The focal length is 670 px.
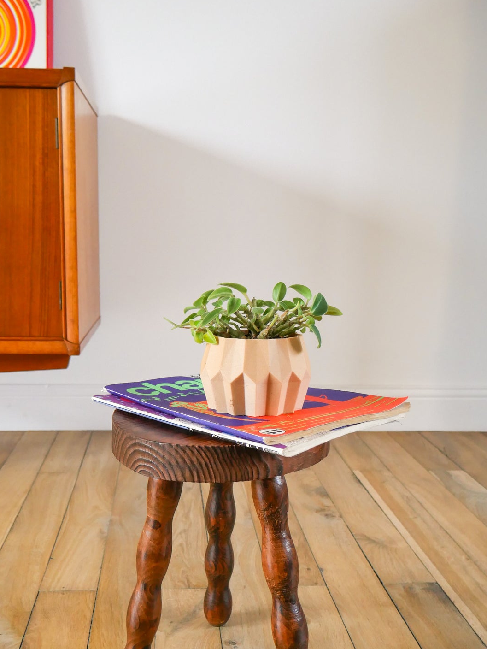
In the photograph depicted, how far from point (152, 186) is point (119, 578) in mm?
1261

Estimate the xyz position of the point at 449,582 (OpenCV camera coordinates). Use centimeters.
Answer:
(39, 49, 127)

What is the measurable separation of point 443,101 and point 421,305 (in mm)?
633

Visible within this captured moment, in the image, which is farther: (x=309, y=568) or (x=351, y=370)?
(x=351, y=370)

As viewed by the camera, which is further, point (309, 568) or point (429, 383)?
point (429, 383)

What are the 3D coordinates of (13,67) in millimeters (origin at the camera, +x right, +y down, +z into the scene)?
(-604, -672, 1769)

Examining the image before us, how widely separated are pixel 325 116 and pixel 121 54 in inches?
25.5

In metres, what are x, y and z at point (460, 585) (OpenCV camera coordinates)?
(0.41, 0.49, 1.26)

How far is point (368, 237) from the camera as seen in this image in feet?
7.20

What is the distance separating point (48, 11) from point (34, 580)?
1.58 meters

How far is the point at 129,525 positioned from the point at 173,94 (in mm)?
1298

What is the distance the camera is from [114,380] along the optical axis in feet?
7.13

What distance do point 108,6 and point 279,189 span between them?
0.74 metres

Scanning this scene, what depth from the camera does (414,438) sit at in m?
2.19

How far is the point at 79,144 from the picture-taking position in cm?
167

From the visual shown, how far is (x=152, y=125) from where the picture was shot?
2083 mm

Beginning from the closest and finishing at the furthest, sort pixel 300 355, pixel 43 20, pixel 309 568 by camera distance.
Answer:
1. pixel 300 355
2. pixel 309 568
3. pixel 43 20

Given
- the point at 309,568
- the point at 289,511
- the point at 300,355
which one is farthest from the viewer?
the point at 289,511

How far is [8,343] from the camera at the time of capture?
1622 mm

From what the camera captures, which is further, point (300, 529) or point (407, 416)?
point (407, 416)

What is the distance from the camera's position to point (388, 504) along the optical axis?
1634 mm

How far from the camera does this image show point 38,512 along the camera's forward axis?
4.96ft

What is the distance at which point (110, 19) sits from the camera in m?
2.03
